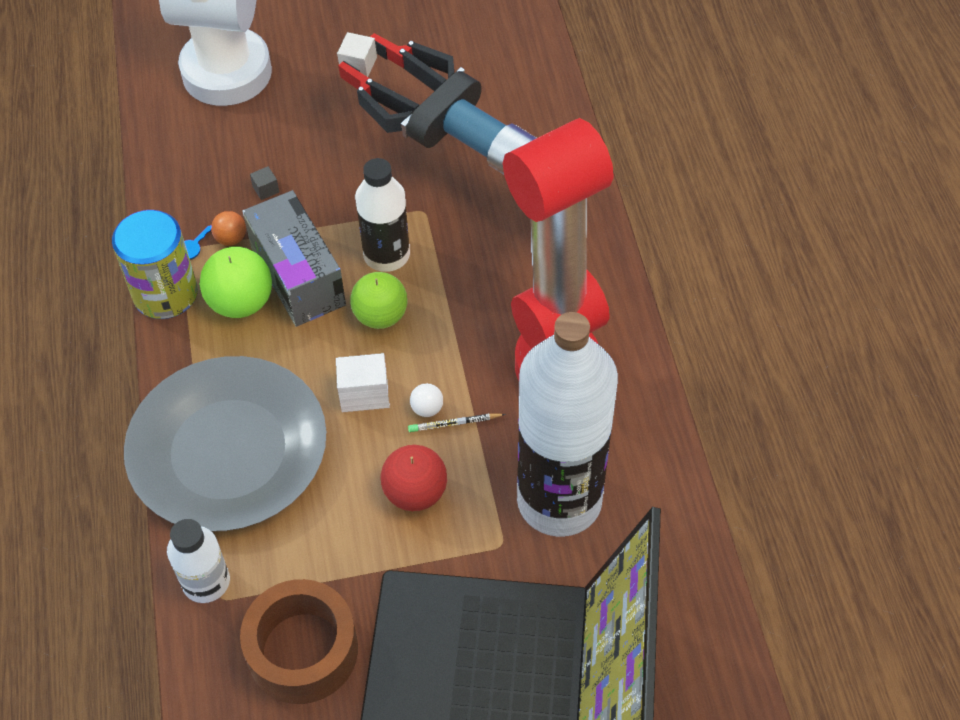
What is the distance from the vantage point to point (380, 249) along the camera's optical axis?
1584mm

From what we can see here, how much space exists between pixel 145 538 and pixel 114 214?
0.744m

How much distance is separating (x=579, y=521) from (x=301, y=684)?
1.046ft

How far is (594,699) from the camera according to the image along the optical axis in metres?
1.270

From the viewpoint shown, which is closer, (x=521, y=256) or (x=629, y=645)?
(x=629, y=645)

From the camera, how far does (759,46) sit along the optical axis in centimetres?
308.4

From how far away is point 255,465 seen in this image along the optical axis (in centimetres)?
147.5

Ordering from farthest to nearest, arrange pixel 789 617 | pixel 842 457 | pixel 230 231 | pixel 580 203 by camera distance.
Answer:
pixel 842 457, pixel 789 617, pixel 230 231, pixel 580 203

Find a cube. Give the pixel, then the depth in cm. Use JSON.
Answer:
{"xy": [264, 183], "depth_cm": 166.3}

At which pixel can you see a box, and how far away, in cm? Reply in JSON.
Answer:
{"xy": [295, 258], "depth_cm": 154.3}

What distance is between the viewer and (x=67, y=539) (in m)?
2.443

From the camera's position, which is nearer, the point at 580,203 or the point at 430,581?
the point at 580,203

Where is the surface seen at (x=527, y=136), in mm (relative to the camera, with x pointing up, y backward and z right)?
(244, -1536, 52)

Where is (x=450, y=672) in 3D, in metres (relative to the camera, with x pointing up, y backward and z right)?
(-0.298, -1.339, -0.028)

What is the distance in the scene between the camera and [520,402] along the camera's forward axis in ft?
4.196

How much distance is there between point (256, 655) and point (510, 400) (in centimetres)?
39.4

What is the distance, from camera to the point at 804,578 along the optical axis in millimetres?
2385

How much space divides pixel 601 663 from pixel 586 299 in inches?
14.50

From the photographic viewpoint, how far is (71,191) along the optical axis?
113.38 inches
